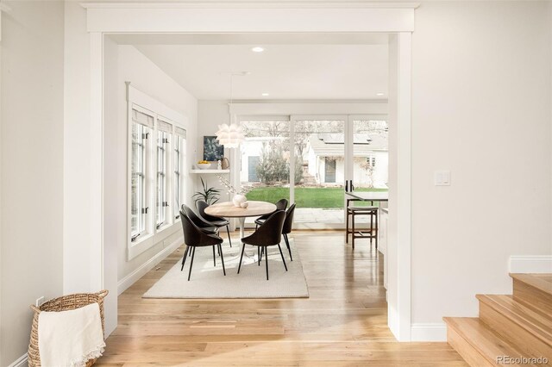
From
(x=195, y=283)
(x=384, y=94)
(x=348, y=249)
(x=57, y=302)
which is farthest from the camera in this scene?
(x=384, y=94)

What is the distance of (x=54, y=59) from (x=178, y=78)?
2.89 m

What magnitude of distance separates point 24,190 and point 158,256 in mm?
2642

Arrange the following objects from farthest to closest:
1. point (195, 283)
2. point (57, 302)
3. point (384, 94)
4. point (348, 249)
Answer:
point (384, 94) → point (348, 249) → point (195, 283) → point (57, 302)

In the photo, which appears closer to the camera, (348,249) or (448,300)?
(448,300)

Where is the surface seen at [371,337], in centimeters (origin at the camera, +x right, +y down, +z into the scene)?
(70, 113, 249)

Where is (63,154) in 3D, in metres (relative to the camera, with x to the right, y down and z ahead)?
(-1.49, -0.20, 2.38)

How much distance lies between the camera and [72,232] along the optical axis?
2402 millimetres

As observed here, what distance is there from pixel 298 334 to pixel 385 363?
647mm

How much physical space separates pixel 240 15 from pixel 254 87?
327 centimetres

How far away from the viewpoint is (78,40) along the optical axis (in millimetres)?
2381

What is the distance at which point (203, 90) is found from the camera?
5.82 meters

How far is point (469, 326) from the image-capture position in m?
2.28

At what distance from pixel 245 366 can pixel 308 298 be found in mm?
1224

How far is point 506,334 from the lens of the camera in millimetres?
2133

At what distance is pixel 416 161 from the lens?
7.90 feet

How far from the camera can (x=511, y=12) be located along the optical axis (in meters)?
2.40

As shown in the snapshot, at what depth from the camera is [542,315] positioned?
82.4 inches

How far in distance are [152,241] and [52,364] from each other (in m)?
2.39

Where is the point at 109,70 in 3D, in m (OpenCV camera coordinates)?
(-1.22, -0.84, 2.49)

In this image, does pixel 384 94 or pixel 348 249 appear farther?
pixel 384 94

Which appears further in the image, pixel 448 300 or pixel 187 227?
pixel 187 227

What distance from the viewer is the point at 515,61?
2.40 m
